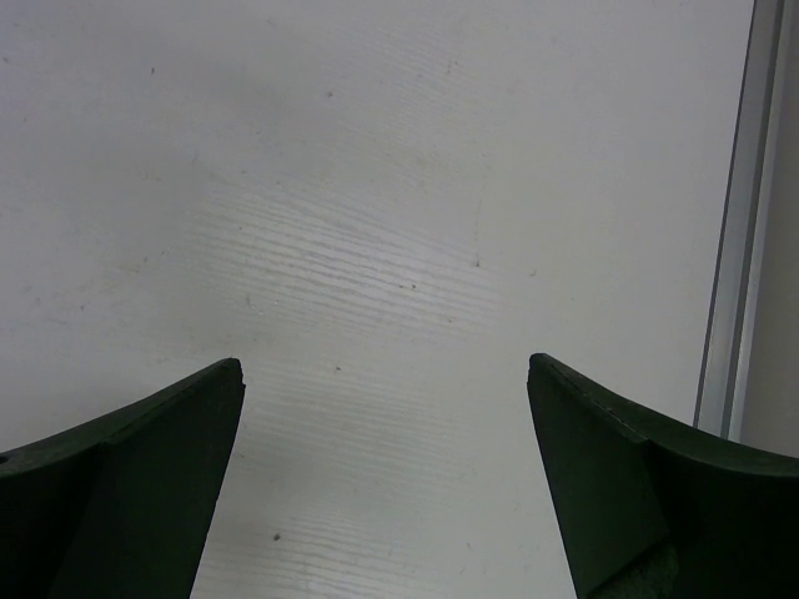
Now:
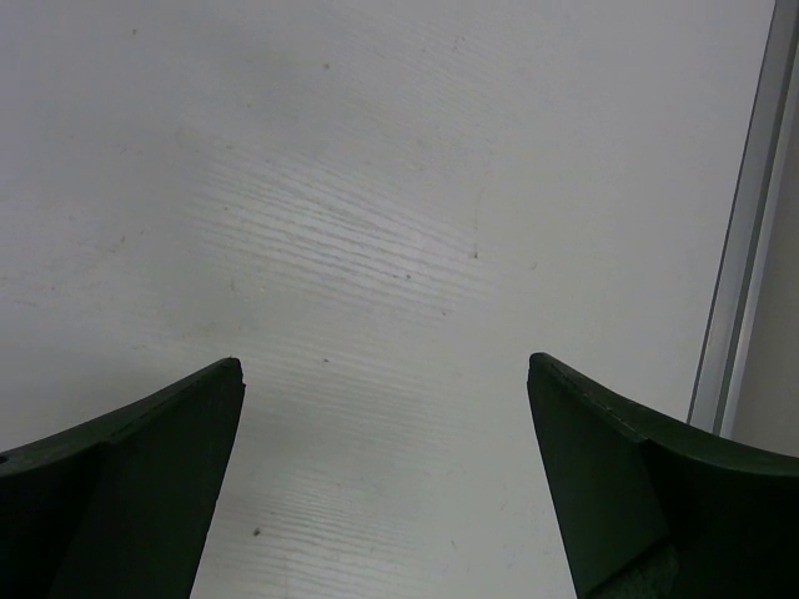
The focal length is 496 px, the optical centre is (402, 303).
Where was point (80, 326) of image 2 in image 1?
[107, 342]
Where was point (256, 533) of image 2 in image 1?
[277, 538]
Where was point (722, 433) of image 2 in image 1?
[730, 437]
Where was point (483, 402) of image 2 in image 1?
[491, 405]
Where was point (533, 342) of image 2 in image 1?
[536, 347]
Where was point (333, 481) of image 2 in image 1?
[349, 485]
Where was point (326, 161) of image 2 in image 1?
[332, 181]
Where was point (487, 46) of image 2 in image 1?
[479, 69]
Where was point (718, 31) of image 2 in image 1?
[698, 46]
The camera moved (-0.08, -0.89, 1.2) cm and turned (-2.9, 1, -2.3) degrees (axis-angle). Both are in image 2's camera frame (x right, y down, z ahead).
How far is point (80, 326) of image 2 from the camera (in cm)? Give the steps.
In image 1: (107, 342)
Lens distortion: small
Corrected for the turn = (107, 342) rotated by (2.9, -1, 2.3) degrees = (95, 305)
Parallax in y = 305 - 326 = -21 px
Pixels from centre = 305 - 303 = 2 px
Depth = (focal length × move down - pixels from centre × move ahead) / parallax = (496 × (-0.89) - 2 × 1.2) / (-21) = (-441.44 - 2.4) / (-21) = -443.84 / (-21) = 21.1 cm
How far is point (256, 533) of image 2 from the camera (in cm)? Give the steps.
In image 1: (277, 538)
Lens distortion: small
Corrected for the turn = (277, 538) rotated by (2.9, -1, 2.3) degrees = (262, 504)
Parallax in y = 504 - 533 = -29 px
Pixels from centre = 504 - 303 = 201 px
Depth = (focal length × move down - pixels from centre × move ahead) / parallax = (496 × (-0.89) - 201 × 1.2) / (-29) = (-441.44 - 241.2) / (-29) = -682.64 / (-29) = 23.5 cm
